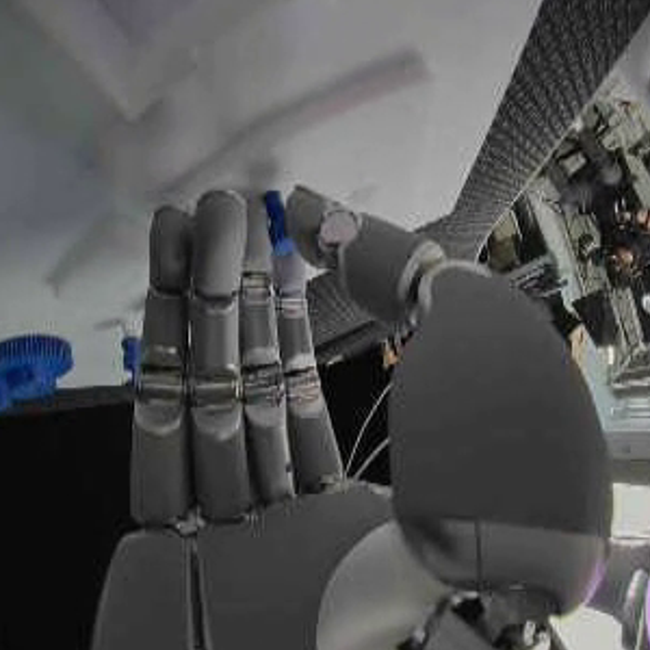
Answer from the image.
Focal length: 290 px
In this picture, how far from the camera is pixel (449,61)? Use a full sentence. The camera is separated from pixel (449,61) by 3.3 in.
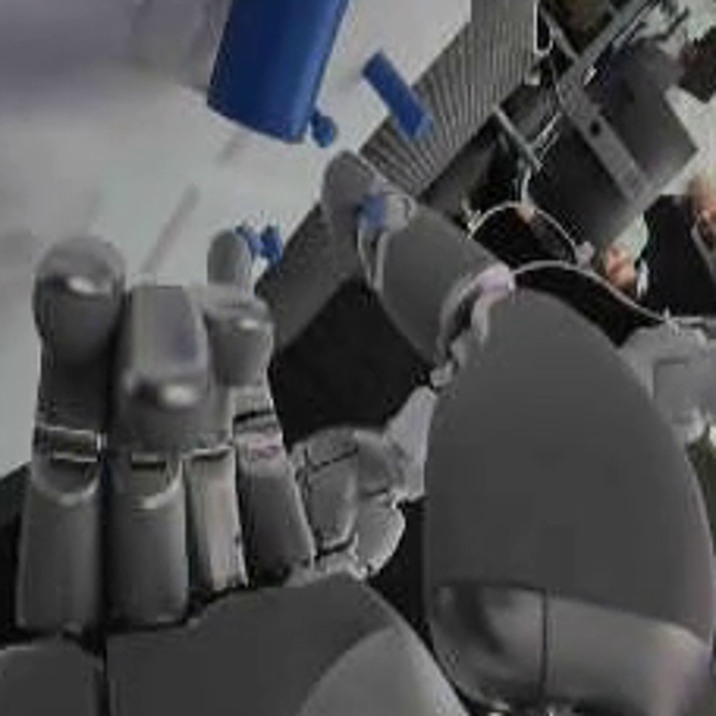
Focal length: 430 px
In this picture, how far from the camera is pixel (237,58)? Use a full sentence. The camera is separated from pixel (237,58) by 3.9 in.
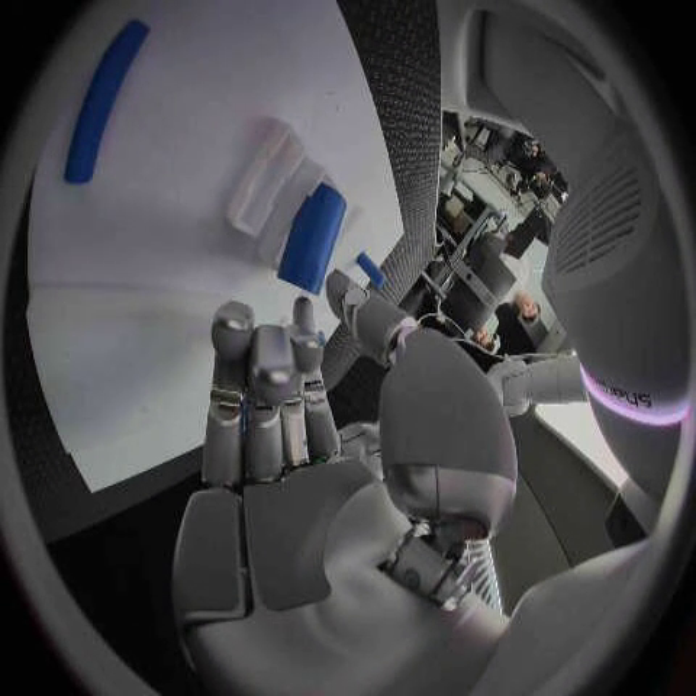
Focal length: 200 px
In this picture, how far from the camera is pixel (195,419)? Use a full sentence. The camera is separated from pixel (195,419) by 7.5 in.
